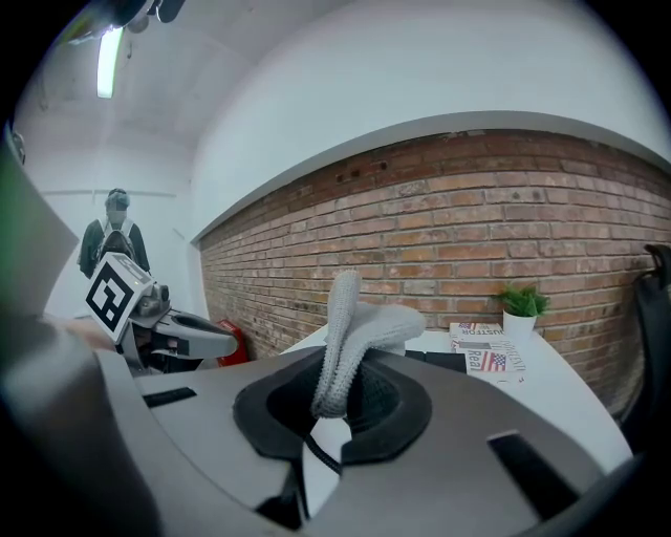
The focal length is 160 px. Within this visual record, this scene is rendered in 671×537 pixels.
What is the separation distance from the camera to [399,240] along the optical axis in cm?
54.3

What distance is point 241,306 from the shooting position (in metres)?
1.220

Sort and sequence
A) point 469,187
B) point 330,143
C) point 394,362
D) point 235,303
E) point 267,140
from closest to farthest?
point 394,362
point 469,187
point 330,143
point 267,140
point 235,303

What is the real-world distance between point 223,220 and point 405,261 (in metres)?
1.480

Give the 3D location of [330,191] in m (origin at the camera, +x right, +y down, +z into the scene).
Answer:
(-0.032, -0.344, 0.675)

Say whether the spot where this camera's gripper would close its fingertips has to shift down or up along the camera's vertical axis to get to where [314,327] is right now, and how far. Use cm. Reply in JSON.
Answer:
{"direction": "down", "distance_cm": 26.2}

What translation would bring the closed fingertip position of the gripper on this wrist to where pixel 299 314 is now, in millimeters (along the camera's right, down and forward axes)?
(-205, 205, 731)

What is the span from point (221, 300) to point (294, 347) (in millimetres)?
1519

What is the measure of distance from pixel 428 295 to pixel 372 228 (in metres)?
0.320

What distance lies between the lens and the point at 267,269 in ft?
3.141

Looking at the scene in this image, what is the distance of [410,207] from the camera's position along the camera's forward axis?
512 mm

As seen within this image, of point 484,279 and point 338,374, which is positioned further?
point 484,279

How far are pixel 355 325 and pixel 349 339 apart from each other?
0.44 inches

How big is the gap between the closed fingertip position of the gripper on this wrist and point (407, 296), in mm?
509

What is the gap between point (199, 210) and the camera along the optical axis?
1.362 meters

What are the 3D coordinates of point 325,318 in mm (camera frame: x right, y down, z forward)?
(-59, 247, 743)

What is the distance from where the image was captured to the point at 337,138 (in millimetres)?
474

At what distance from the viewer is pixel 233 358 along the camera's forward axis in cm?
104.8

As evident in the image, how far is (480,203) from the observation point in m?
0.388

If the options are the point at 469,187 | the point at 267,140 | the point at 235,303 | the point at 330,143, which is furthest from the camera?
the point at 235,303

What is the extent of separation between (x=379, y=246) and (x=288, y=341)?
784 mm

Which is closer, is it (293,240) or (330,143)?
(330,143)

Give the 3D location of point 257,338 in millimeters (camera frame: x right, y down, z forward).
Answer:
(-647, 571, 1132)

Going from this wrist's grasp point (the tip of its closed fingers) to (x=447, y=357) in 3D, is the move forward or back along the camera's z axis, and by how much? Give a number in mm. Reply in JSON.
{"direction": "forward", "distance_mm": 118}

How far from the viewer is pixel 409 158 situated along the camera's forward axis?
1.604ft

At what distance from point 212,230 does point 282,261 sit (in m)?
1.278

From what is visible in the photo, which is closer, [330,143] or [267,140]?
[330,143]
